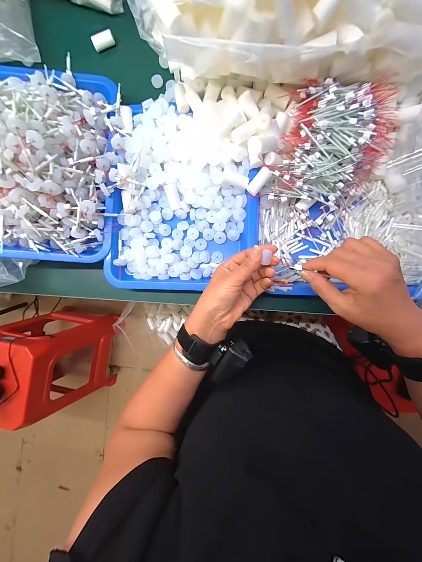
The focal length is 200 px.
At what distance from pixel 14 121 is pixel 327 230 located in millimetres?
479

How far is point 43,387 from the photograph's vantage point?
0.73 m

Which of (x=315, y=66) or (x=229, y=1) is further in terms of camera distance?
(x=315, y=66)

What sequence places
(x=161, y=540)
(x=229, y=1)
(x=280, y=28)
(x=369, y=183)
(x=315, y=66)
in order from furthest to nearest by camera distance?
(x=369, y=183) → (x=315, y=66) → (x=280, y=28) → (x=229, y=1) → (x=161, y=540)

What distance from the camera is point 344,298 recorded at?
236mm

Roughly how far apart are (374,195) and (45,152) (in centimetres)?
50.5

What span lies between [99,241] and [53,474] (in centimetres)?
182.0

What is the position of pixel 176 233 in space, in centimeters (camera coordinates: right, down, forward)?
(-6.3, -8.7, 36.7)

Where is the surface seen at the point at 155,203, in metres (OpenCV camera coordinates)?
(-0.102, -0.142, 0.372)

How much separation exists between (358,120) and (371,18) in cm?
9.3

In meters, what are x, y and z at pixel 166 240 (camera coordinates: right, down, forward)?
(-0.078, -0.071, 0.358)

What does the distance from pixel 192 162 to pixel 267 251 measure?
0.683 ft

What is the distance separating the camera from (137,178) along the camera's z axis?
35.0cm

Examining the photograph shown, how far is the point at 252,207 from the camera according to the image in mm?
330

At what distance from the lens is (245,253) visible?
28.8 centimetres

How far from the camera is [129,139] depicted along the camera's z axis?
350mm

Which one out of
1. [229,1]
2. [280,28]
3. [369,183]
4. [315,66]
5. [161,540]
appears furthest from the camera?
[369,183]

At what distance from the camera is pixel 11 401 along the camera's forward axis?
693 millimetres

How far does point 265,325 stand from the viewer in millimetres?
491

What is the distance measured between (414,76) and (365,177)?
0.432ft

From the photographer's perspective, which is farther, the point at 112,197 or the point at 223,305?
the point at 112,197

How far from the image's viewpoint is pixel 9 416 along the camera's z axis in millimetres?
690

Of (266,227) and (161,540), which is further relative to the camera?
(266,227)
